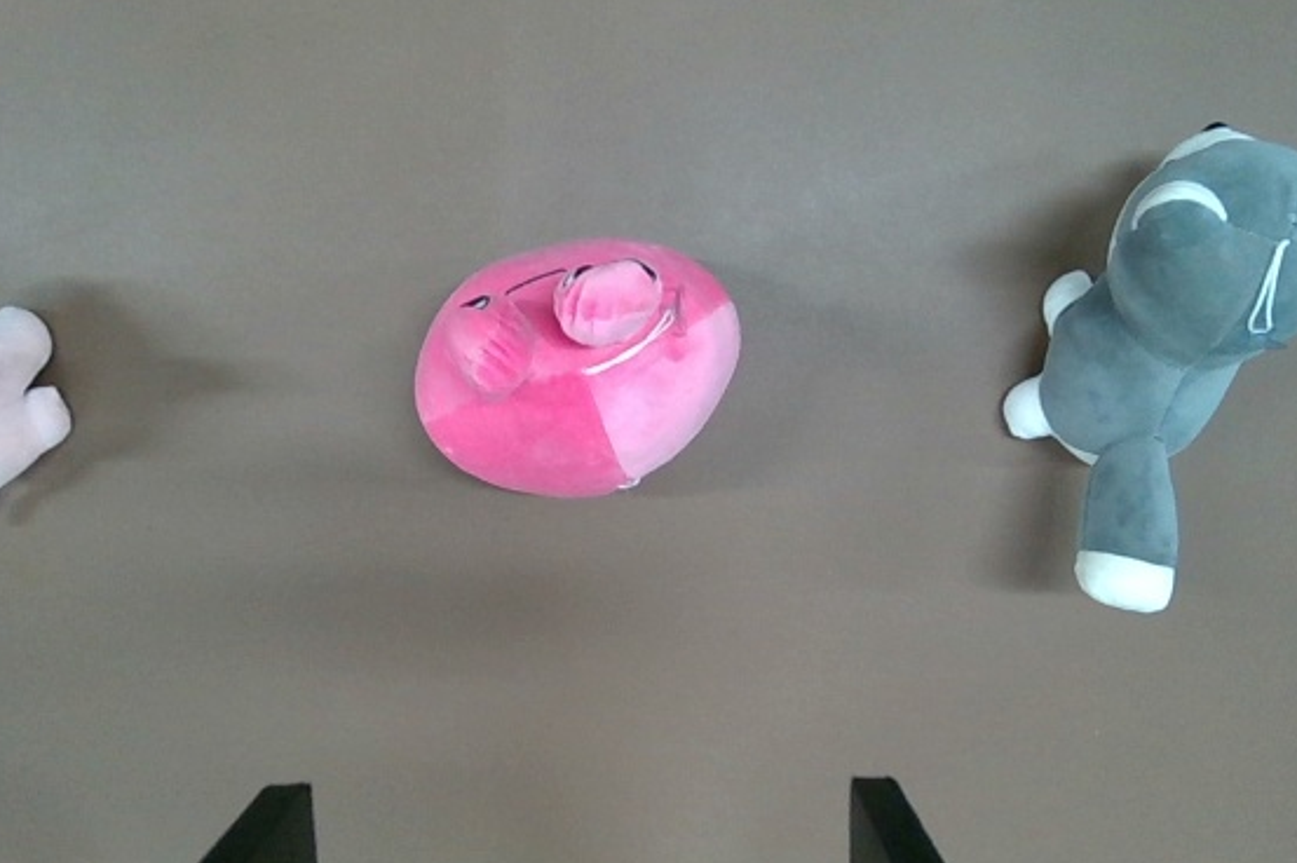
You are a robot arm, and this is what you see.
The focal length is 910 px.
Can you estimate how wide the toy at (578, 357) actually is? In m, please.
0.18m.
